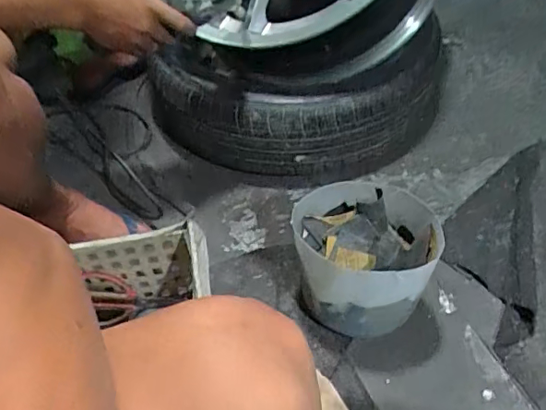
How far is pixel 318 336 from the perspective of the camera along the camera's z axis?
67.8 centimetres

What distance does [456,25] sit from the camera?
960 mm

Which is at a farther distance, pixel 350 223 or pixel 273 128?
pixel 273 128

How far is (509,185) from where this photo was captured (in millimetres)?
818

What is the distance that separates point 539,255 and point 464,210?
0.12 m

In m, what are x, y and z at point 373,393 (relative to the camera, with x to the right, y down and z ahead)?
(0.123, 0.229, 0.631)

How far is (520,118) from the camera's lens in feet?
2.96

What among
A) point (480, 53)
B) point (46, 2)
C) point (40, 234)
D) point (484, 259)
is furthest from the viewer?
point (480, 53)

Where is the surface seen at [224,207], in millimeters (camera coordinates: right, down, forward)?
(-83, 4, 880)

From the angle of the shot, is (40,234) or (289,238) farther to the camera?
(289,238)

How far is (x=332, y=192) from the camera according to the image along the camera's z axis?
670mm

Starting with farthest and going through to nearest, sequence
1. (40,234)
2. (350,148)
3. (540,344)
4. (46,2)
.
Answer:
(350,148) > (540,344) > (46,2) > (40,234)

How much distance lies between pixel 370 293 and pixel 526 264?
269mm

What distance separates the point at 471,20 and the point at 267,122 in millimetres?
467

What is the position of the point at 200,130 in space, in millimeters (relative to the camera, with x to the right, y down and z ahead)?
(-131, -135, 936)

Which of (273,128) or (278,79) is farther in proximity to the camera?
(278,79)

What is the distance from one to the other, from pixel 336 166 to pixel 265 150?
0.397 ft

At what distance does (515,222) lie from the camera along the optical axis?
0.77 meters

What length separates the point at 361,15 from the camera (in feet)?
2.29

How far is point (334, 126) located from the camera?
792 millimetres

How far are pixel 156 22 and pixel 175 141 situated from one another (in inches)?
14.89

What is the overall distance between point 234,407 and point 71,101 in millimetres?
909

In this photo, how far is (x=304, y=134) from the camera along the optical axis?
0.79 metres
